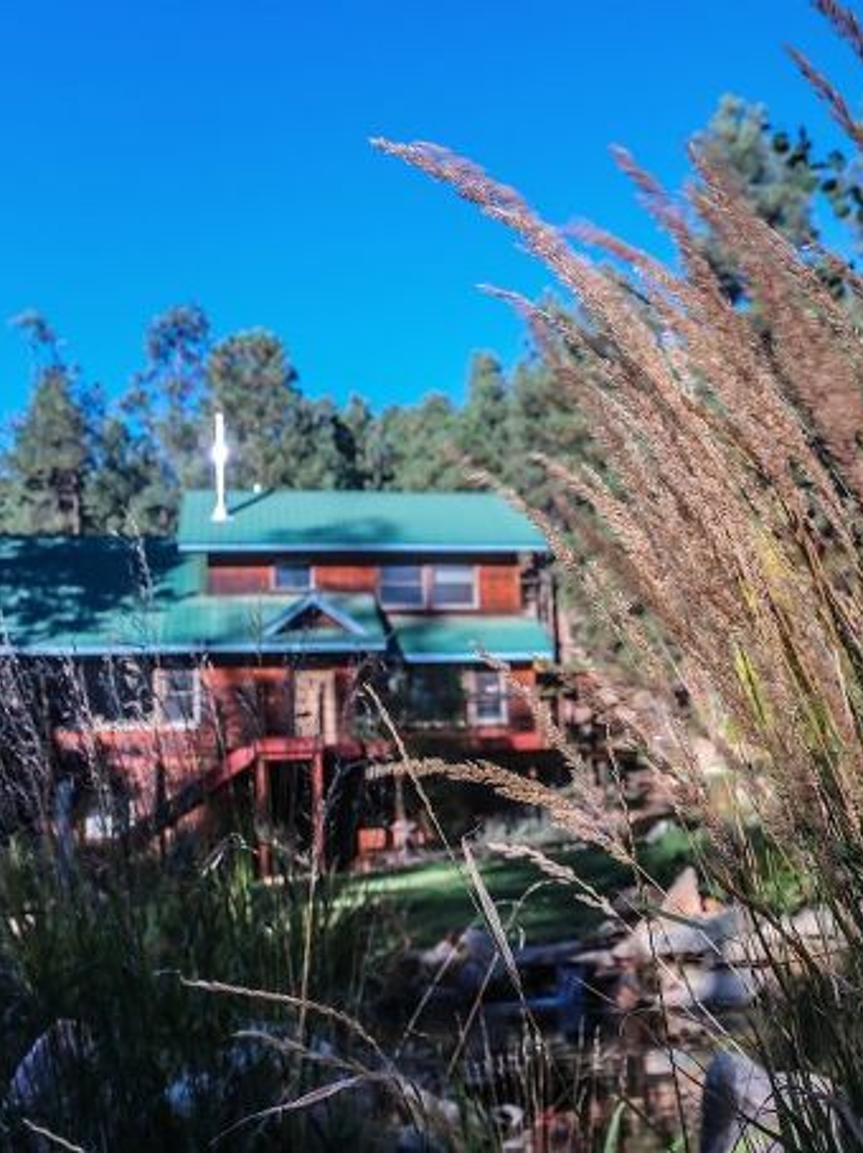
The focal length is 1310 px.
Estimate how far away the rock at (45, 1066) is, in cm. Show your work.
Endpoints: (83, 1026), (8, 1107)
Real size ≈ 25.0 cm
Size in pixels = √((83 − 8)² + (1107 − 1026)²) = 110 px
Depth = focal length × real size / size in pixels = 1310 × 25.0 / 110 = 297.7 cm
